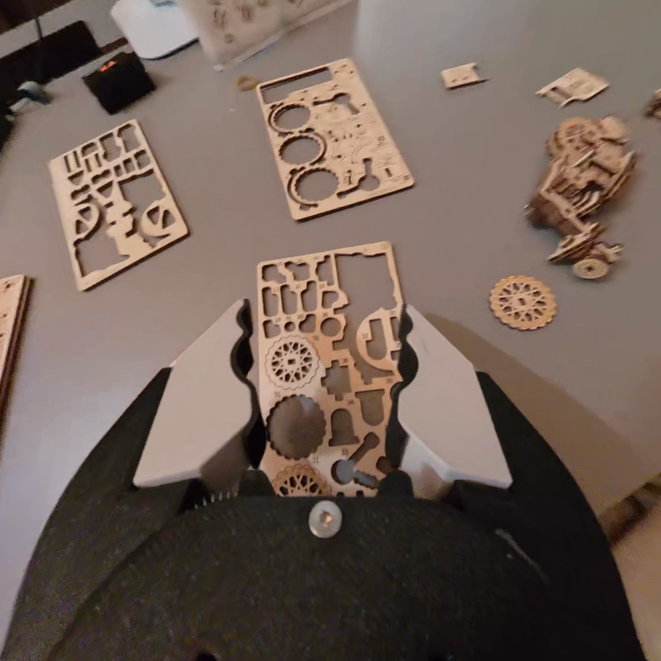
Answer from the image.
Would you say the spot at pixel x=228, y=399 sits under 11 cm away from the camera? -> yes
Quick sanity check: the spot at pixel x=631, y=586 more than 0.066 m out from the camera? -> yes
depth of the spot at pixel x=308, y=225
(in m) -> Somewhere near 0.20 m.
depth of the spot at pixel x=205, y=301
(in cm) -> That's 19 cm.
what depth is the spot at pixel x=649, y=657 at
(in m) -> Around 0.12 m.
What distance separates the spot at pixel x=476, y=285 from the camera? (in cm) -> It's about 17 cm away.
